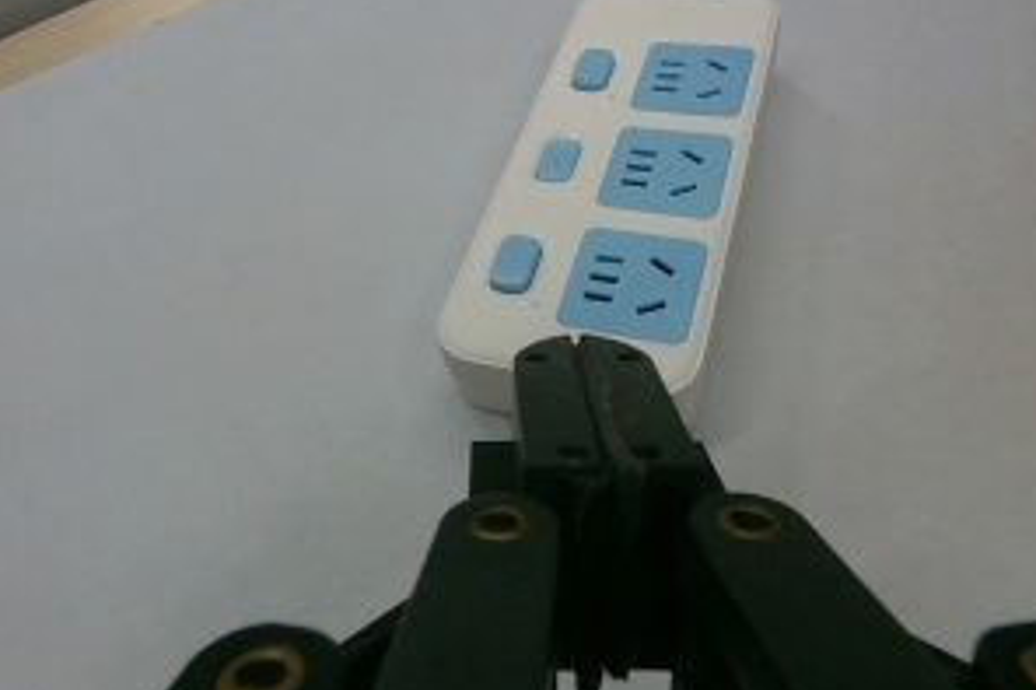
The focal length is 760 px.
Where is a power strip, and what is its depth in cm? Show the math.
Location: (600, 246)
Edges: (503, 175), (732, 224)
Size in pixels = √((732 − 503)² + (224 − 175)²) = 234 px
Real size ≈ 7.0 cm
Distance = focal length × real size / size in pixels = 760 × 7.0 / 234 = 22.7 cm
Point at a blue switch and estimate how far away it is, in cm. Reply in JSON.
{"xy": [516, 260], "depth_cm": 21.0}
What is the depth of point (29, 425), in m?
0.245
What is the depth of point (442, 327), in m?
0.206
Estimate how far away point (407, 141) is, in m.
0.295
